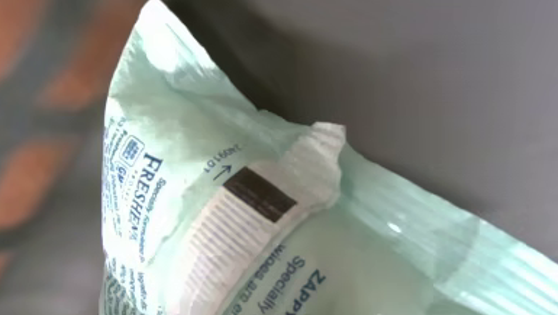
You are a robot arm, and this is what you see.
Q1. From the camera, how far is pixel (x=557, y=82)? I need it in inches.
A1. 3.5 in

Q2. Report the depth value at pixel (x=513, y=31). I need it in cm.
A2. 9.2 cm

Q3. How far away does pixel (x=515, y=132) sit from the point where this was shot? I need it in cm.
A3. 9.2 cm

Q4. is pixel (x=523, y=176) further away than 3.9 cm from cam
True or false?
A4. true

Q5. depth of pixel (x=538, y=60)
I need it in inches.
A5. 3.5 in

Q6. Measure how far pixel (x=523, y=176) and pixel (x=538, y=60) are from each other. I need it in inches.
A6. 0.8 in

